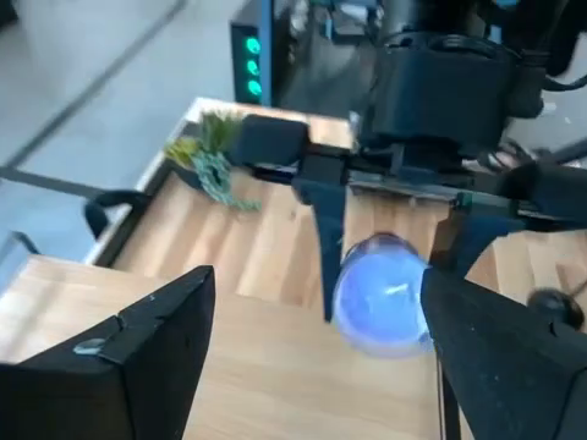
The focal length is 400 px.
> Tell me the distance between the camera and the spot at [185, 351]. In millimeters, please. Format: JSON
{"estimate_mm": 83}
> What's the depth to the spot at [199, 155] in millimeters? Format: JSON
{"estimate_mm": 615}
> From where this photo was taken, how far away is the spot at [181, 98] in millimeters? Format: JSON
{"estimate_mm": 2400}
